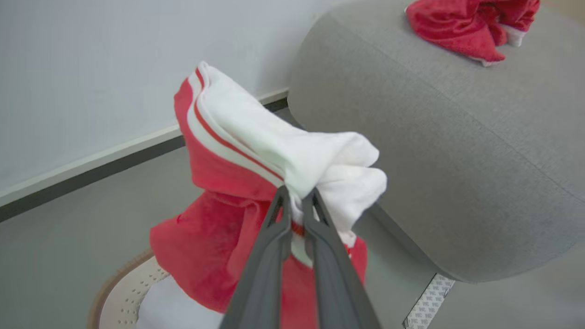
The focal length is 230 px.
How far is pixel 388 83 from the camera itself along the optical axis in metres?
0.36

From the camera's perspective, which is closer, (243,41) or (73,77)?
(73,77)

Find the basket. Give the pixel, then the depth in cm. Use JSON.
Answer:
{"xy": [120, 295], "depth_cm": 28.2}

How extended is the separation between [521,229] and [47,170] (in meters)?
0.80

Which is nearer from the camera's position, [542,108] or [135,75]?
[542,108]

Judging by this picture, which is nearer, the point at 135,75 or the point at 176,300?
the point at 176,300

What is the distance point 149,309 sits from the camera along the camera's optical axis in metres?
0.32

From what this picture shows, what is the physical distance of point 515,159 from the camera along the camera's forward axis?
279 millimetres

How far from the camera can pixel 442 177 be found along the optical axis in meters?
0.33

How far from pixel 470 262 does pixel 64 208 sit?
0.78 metres

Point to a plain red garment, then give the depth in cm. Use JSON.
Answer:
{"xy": [464, 22], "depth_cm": 33.0}

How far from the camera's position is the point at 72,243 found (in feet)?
1.36

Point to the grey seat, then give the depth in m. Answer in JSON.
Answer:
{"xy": [440, 137], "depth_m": 0.322}

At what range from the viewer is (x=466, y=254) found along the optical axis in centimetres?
35.0

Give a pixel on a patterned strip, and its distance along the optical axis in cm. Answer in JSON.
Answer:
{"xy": [426, 304], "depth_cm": 46.4}

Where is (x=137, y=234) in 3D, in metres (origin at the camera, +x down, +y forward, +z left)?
(0.142, 0.447, 0.317)

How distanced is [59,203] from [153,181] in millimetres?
188

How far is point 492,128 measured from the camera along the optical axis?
0.29 metres

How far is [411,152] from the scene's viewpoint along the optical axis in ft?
1.17

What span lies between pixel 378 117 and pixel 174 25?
38.6 centimetres

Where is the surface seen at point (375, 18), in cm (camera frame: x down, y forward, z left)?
(-25.2, 39.5, -14.3)
